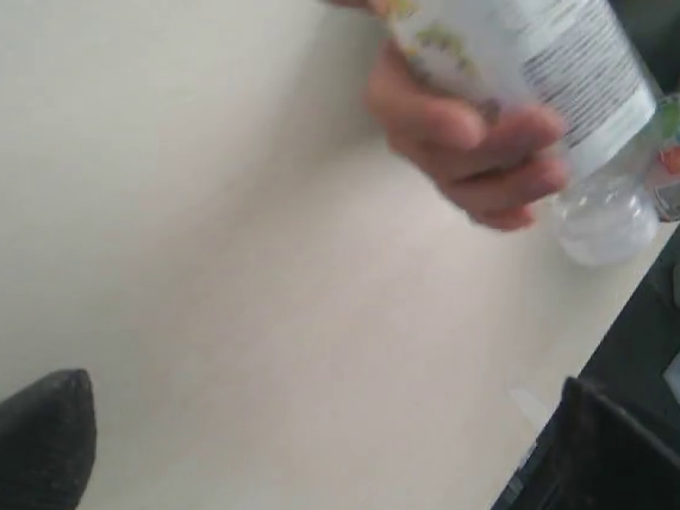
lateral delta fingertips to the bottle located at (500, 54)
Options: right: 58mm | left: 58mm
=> right: 58mm
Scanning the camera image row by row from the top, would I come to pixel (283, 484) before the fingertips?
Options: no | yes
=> no
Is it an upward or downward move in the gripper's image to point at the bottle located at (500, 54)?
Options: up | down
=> up
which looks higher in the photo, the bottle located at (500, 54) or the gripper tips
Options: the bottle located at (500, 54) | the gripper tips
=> the bottle located at (500, 54)
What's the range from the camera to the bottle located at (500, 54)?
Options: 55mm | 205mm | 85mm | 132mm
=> 205mm
